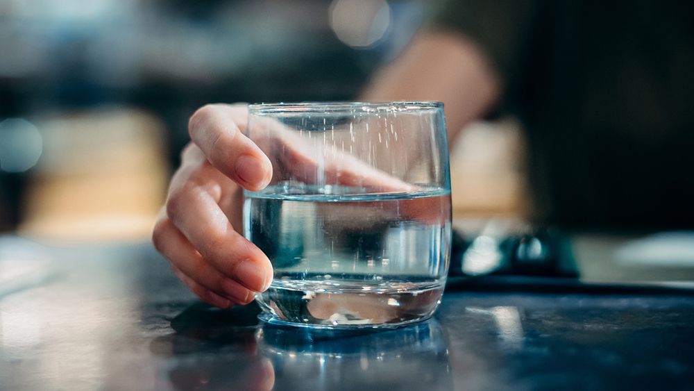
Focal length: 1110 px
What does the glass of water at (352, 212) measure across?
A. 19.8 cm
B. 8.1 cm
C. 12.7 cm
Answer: B
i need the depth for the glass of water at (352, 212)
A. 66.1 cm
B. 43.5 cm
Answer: B
